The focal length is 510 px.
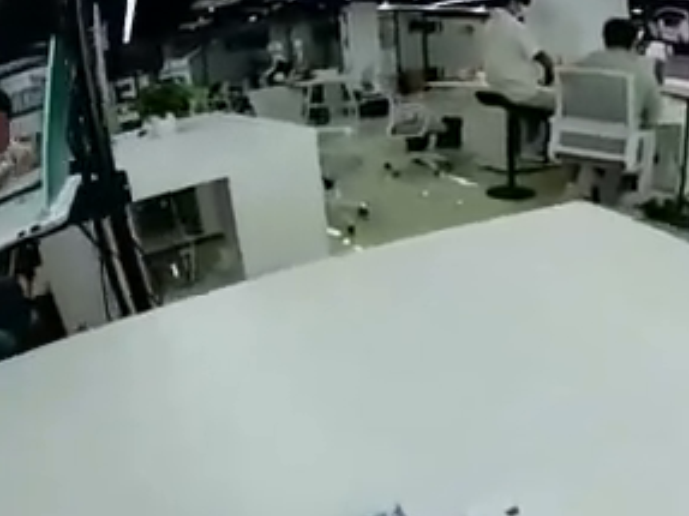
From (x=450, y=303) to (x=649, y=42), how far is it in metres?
3.251

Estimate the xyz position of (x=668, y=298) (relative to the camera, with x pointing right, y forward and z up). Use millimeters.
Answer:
(408, 548, -37)

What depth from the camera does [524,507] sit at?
0.299 m

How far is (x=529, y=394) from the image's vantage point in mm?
412

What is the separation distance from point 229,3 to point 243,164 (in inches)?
168.02

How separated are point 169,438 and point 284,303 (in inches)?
9.80

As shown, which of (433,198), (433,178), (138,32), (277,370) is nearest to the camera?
(277,370)

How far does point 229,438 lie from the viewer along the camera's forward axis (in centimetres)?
39.9

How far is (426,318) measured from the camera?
0.556 m

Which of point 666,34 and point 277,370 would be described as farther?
point 666,34

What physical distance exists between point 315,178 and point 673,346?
6.150ft

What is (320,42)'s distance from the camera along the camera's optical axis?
18.510ft

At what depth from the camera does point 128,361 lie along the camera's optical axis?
0.534 meters

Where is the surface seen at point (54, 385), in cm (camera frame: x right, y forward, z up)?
(-33.5, 50.0, -13.2)

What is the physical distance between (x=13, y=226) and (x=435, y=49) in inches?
208.28

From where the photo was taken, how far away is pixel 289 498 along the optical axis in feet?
1.090

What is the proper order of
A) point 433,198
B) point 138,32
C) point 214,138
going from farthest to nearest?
point 138,32 > point 433,198 > point 214,138

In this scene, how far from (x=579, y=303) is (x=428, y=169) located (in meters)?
4.056

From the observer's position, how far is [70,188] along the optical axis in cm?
73.9

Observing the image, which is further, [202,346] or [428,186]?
[428,186]

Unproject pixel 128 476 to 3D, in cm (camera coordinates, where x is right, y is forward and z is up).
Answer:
(-18.1, 36.2, -17.3)

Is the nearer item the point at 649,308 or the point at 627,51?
the point at 649,308

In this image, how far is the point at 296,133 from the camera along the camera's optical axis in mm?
2115
